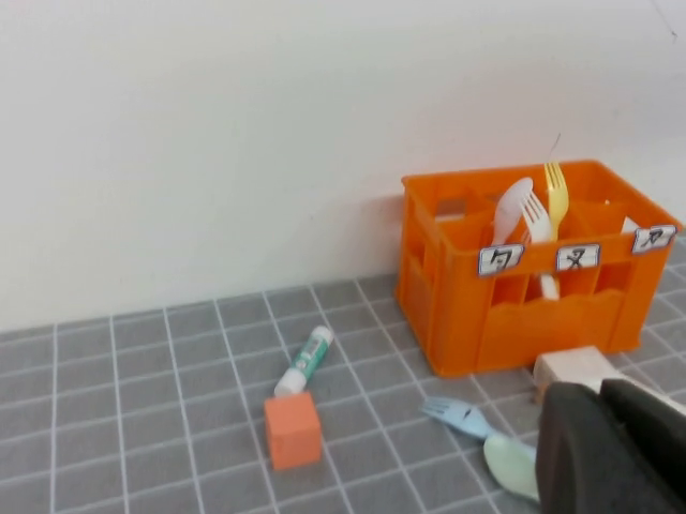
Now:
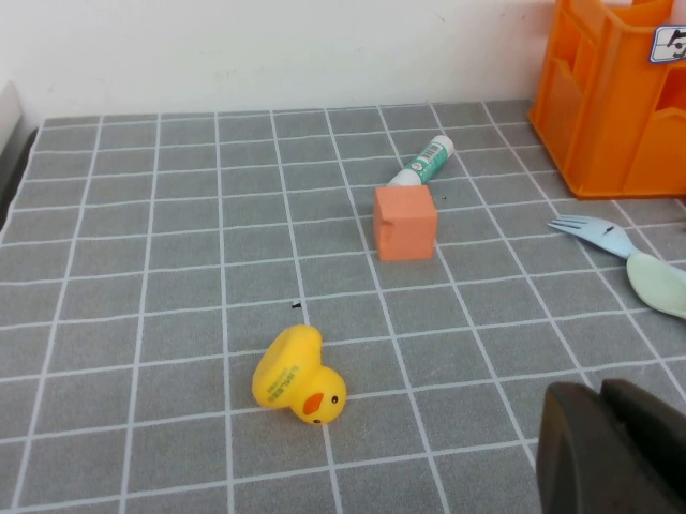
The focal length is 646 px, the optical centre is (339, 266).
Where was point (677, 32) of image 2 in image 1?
[497, 252]
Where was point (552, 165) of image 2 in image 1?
[417, 342]
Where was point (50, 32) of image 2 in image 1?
out of view
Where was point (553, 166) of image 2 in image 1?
[418, 344]
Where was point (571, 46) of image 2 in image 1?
[419, 245]
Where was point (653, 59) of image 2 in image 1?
[481, 272]
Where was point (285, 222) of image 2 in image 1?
[184, 436]
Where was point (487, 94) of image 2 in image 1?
[358, 271]
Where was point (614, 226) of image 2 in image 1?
[471, 408]
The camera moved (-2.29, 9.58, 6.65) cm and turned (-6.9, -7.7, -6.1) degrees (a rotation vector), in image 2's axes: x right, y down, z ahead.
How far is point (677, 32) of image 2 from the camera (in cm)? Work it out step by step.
In image 1: (497, 252)
Lens distortion: small
With the camera's turn undone = (497, 252) rotated by (6.9, 7.7, 6.1) degrees = (599, 194)
Shift in y = 194 − 32 = 162 px
Pixels from centre = 194 − 266 = -72 px
Depth = (focal length × move down − pixels from centre × move ahead) / shift = (646 × 9.58 − (-72) × 6.65) / 162 = (6188.68 − (-478.8)) / 162 = 6667.48 / 162 = 41.2 cm
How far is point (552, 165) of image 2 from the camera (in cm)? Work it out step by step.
In image 1: (417, 342)
Lens distortion: small
With the camera's turn undone = (417, 342) rotated by (6.9, 7.7, 6.1) degrees = (501, 277)
Shift in y = 277 − 165 = 112 px
Pixels from centre = 277 − 266 = 11 px
Depth = (focal length × move down − pixels from centre × move ahead) / shift = (646 × 9.58 − 11 × 6.65) / 112 = (6188.68 − 73.15) / 112 = 6115.53 / 112 = 54.6 cm
